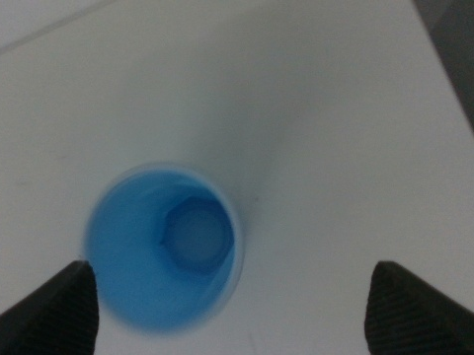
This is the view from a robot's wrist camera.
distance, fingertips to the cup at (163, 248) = 5.5 inches
